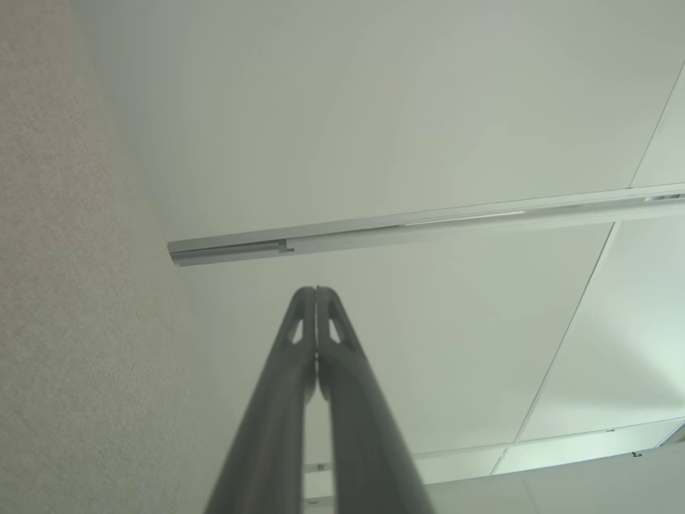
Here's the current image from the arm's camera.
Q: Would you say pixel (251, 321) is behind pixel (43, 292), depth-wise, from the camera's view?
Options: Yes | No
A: Yes
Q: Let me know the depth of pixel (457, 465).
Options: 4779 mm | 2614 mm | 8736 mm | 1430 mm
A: 1430 mm
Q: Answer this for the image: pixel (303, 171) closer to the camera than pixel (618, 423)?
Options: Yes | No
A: Yes
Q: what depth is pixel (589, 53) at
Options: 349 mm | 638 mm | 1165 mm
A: 638 mm
